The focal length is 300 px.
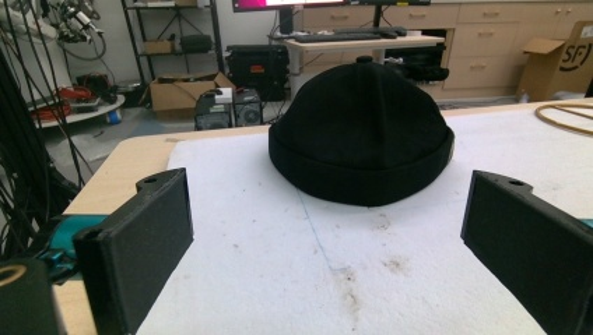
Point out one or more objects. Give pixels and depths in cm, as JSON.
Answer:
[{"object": "cap", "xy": [360, 137], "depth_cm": 26.7}]

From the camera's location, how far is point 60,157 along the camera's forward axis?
1868mm

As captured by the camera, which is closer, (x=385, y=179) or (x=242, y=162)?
(x=385, y=179)

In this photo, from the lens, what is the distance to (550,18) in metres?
2.594

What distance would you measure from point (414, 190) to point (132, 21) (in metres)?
3.136

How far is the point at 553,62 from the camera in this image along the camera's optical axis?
238.9 cm

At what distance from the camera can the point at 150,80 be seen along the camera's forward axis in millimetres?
2815

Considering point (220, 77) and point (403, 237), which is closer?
point (403, 237)

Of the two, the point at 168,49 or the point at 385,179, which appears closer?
the point at 385,179

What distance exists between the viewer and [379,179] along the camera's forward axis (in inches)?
9.88

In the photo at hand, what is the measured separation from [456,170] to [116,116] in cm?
264.5

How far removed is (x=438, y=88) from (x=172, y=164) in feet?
9.432

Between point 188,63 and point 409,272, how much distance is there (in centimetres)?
307.9

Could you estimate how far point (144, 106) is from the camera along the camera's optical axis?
275.4 cm

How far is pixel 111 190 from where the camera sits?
1.078 ft

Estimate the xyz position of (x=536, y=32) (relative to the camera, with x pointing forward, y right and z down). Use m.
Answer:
(2.633, 2.094, -1.179)

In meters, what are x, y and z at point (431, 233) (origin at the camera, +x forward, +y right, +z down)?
(0.232, 0.103, 0.051)

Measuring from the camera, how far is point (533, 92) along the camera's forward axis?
258.7cm
